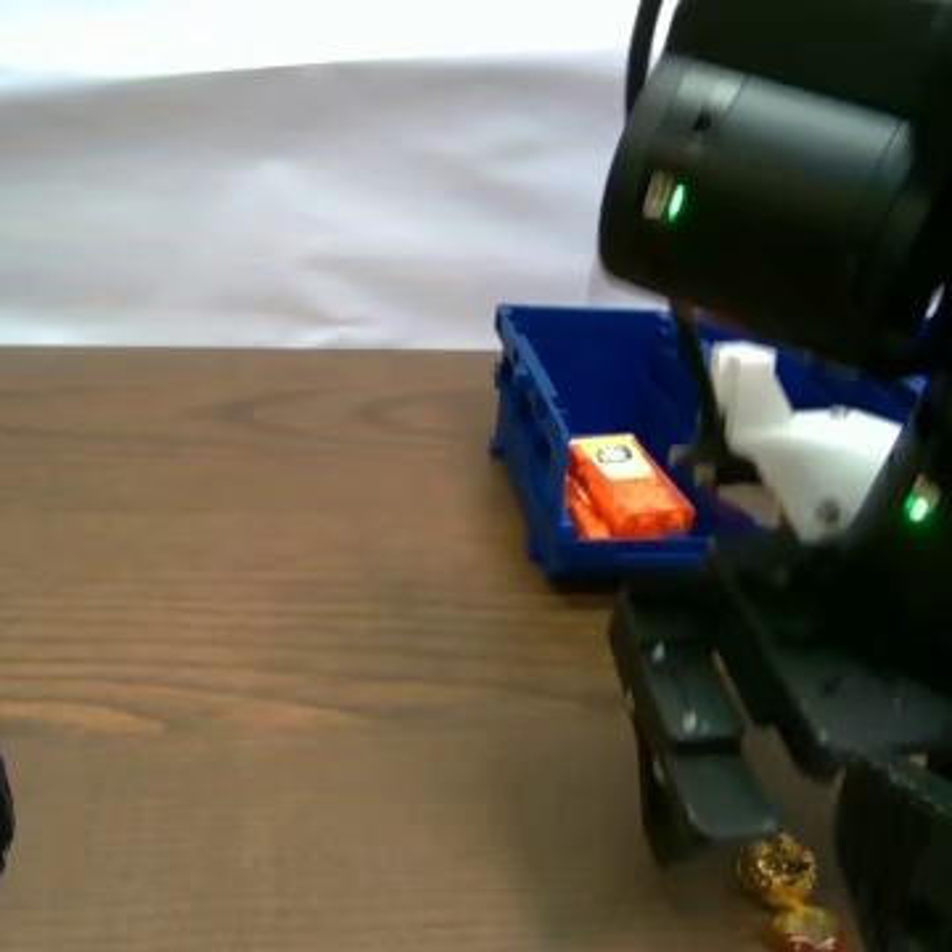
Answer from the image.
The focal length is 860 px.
1. Determine if the blue tray located at (x=591, y=374) is positioned left of the end effector. Yes or no?
no
2. 10 in forward along the gripper axis — would that still leave it short of the blue tray located at (x=591, y=374)? Yes or no?
yes
